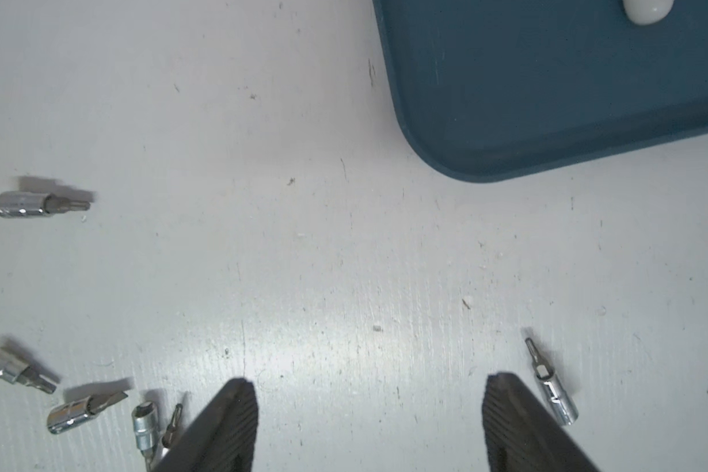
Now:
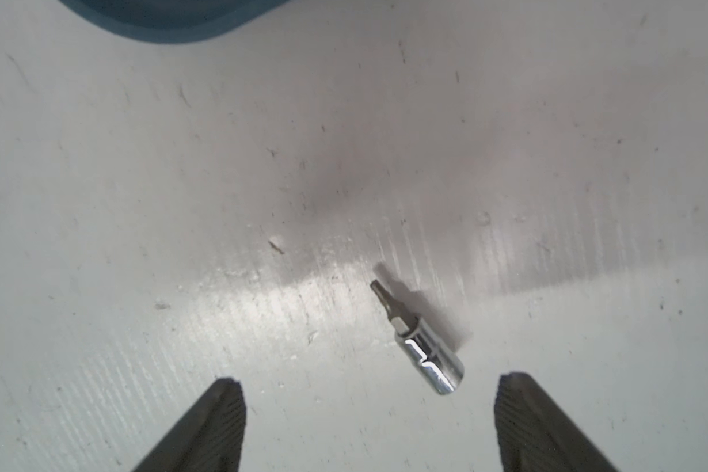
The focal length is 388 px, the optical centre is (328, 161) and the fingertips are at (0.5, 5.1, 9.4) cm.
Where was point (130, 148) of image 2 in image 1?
[392, 225]
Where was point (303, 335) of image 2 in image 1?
[466, 368]
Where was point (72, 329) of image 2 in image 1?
[308, 334]
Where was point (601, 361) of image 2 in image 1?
[665, 423]
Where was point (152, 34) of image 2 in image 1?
[449, 172]
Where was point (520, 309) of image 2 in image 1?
[615, 376]
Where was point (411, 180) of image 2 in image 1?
[561, 277]
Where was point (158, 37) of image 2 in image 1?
[452, 175]
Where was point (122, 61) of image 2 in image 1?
[407, 176]
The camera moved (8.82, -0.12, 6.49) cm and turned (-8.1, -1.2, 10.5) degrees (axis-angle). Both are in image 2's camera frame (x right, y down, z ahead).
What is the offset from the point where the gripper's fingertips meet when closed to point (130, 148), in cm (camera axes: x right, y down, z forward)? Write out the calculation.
Match in image 1: (392, 225)
Lens distortion: small
With the camera's turn undone = (392, 225) rotated by (8.1, 1.2, -10.5) degrees = (405, 157)
Parallax in x = 405 - 130 = 275 px
Pixels from centre = 405 - 328 = 77 px
Depth = (focal length · move right - pixels from centre · move ahead) / parallax = (388 · 8.82 - 77 · 6.49) / 275 = (3422.16 - 499.73) / 275 = 2922.43 / 275 = 10.6 cm
Right of the camera = (x - centre x) · depth / focal length = (130 - 328) · 10.6 / 388 = -5.4 cm
Down from the camera = (y - centre y) · depth / focal length = (148 - 161) · 10.6 / 388 = -0.4 cm
From the fingertips = (right, down, depth) - fingertips = (-5.4, -0.4, 10.6) - (0.5, 5.1, 9.4) = (-5.9, -5.5, 1.2) cm
Between the fingers? no
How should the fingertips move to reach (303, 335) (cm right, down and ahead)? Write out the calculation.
Match in image 1: (466, 368)
Lens distortion: small
With the camera's turn undone = (466, 368) rotated by (8.1, 1.2, -10.5) degrees = (496, 277)
Parallax in x = 496 - 303 = 193 px
Pixels from centre = 496 - 328 = 168 px
Depth = (focal length · move right - pixels from centre · move ahead) / parallax = (388 · 8.82 - 168 · 6.49) / 193 = (3422.16 - 1090.32) / 193 = 2331.84 / 193 = 12.1 cm
Right of the camera ≈ -0.8 cm
Down from the camera ≈ 5.1 cm
From the fingertips = (right, down, depth) - fingertips = (-0.8, 5.1, 12.1) - (0.5, 5.1, 9.4) = (-1.3, 0.0, 2.7) cm
Between the fingers? no
